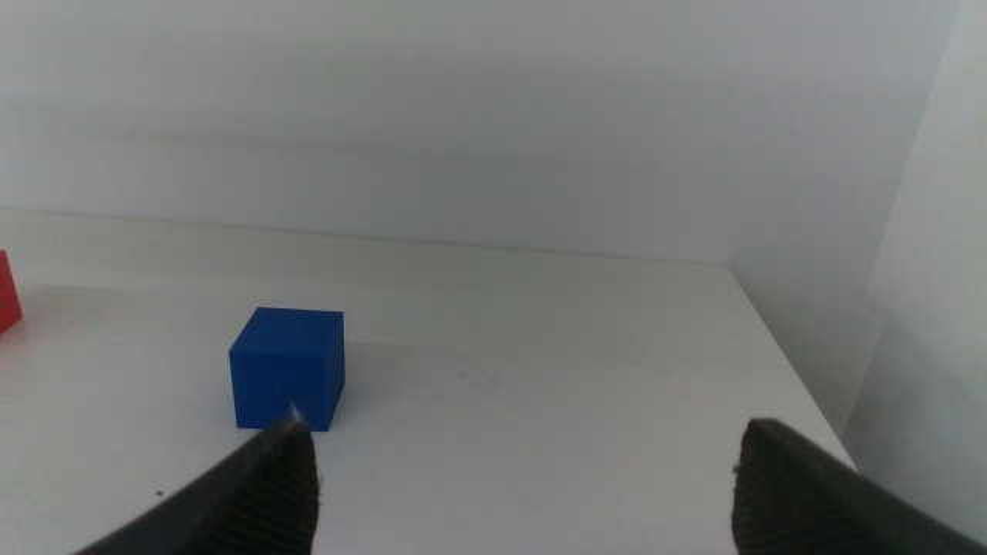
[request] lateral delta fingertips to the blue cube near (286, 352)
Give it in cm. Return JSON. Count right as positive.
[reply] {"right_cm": -11.6}
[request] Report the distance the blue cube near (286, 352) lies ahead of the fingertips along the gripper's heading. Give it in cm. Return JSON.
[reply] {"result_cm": 23.2}
